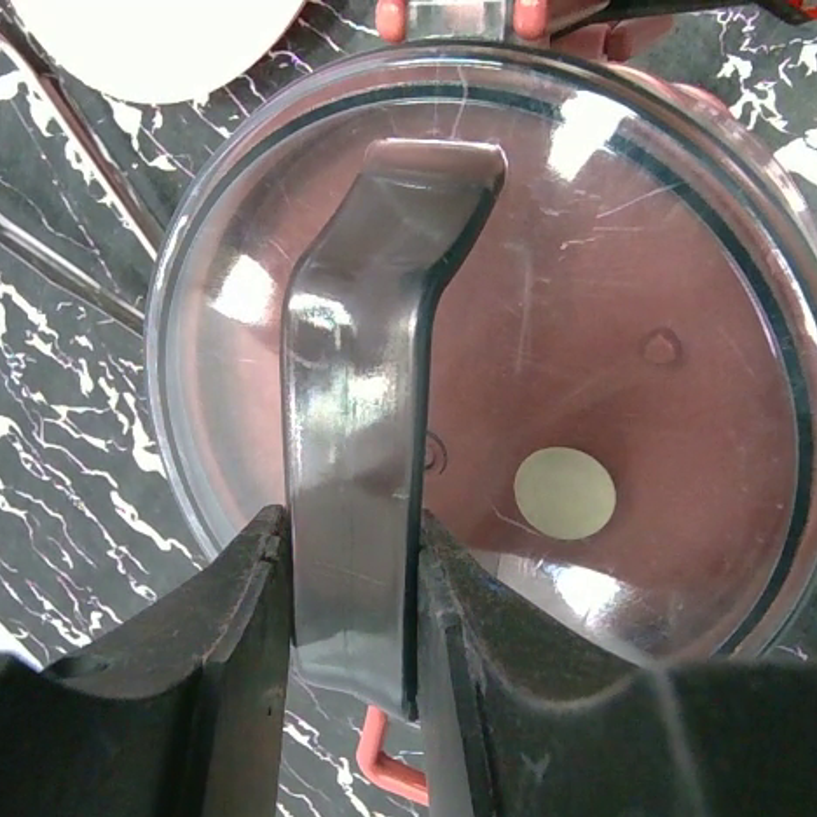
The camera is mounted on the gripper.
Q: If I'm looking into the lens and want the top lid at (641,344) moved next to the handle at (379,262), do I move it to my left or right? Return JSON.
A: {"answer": "right"}
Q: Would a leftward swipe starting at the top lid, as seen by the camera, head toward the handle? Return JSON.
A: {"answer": "yes"}
